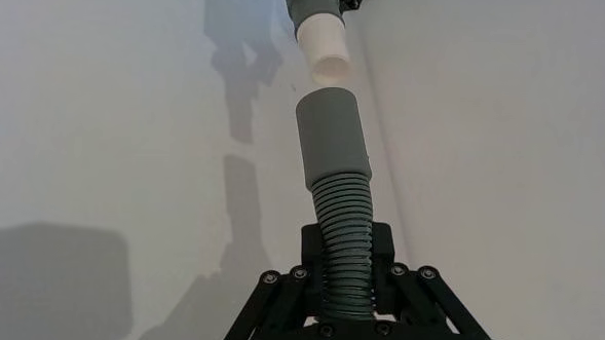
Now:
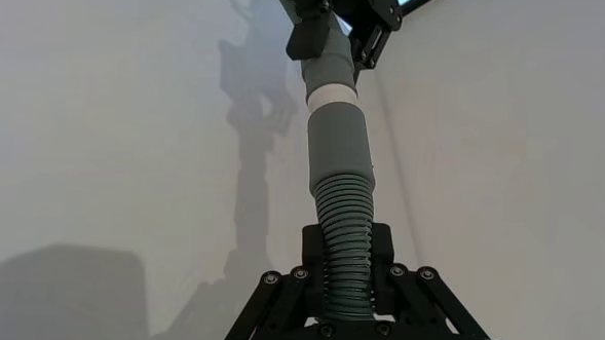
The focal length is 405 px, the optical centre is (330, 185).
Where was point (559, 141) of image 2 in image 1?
[539, 101]
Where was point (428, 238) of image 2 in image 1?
[411, 197]
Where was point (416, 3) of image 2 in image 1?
out of view
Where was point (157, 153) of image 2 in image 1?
[141, 92]
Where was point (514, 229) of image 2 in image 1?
[493, 187]
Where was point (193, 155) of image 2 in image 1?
[178, 97]
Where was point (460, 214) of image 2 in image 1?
[442, 173]
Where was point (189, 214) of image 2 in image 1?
[175, 153]
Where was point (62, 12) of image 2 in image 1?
out of view
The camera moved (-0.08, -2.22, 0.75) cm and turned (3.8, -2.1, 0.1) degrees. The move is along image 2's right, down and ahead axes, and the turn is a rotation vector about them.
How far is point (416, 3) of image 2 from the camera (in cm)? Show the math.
In image 1: out of view, so can't triangulate
Depth by eye: about 85.5 cm
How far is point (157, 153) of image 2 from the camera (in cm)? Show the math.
In image 1: (141, 92)
Lens distortion: small
Without the rotation = (141, 92) rotated by (-3.8, 2.1, -0.1) degrees = (161, 121)
Disparity in y = 121 - 153 = -32 px
Pixels from centre = 121 - 185 = -64 px
Depth = (focal length * move down - pixels from centre * move ahead) / disparity = (405 * (-2.22) - (-64) * 0.75) / (-32) = (-899.1 - (-48)) / (-32) = -851.1 / (-32) = 26.6 cm
